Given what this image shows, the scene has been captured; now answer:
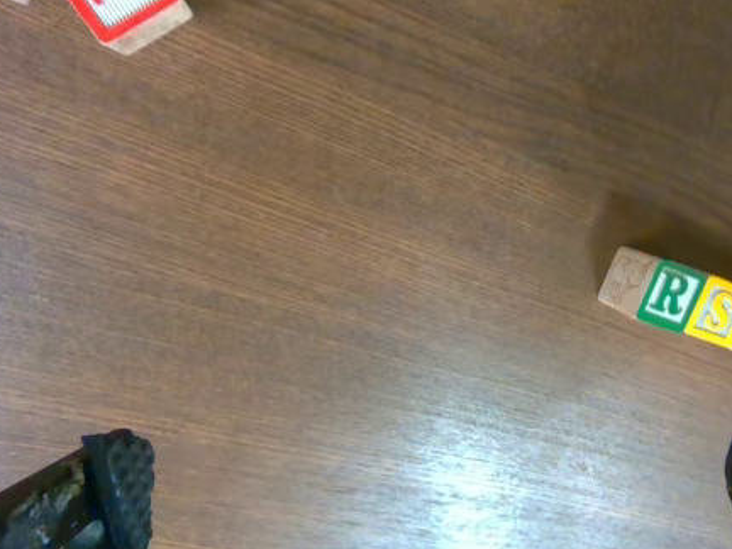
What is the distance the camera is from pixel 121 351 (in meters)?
0.238

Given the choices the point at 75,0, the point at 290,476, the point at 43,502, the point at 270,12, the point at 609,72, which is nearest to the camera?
the point at 43,502

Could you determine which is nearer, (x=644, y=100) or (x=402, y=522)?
(x=644, y=100)

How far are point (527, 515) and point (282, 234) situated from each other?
0.204 meters

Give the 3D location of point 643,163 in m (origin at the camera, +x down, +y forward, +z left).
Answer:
(-0.054, 0.254, -0.135)

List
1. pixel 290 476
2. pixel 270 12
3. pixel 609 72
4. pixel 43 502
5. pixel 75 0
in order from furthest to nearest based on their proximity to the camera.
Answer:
pixel 290 476 → pixel 609 72 → pixel 270 12 → pixel 75 0 → pixel 43 502

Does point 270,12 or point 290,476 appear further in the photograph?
point 290,476

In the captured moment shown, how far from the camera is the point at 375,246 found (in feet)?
0.799

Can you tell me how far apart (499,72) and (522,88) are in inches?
0.53

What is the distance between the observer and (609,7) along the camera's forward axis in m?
0.233

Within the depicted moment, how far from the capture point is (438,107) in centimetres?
23.2

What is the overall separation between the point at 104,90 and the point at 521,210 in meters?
0.177

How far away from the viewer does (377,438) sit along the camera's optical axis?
0.268 meters

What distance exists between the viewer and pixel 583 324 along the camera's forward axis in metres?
0.272

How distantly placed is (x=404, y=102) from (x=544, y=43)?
0.069m

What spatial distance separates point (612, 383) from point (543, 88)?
0.519 ft

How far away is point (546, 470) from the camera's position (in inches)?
11.48

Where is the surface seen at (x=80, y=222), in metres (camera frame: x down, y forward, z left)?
(-0.020, 0.223, 0.109)

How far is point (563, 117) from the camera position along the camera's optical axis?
9.54 inches

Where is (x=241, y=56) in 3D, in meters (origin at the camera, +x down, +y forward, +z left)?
(-0.084, 0.216, 0.047)

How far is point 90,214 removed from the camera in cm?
22.2

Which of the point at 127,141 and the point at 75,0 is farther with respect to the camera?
the point at 127,141

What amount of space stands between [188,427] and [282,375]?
0.046 metres
